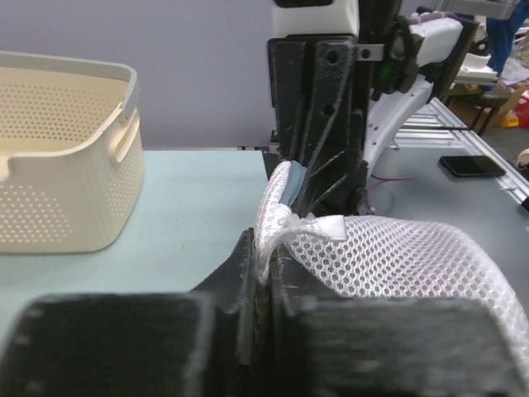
Question: how far left-right is the basket at 58,208 relative to the hand
I need it in mm.
Answer: 267 to the left

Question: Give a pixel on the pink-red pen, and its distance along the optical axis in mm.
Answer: pink-red pen not found

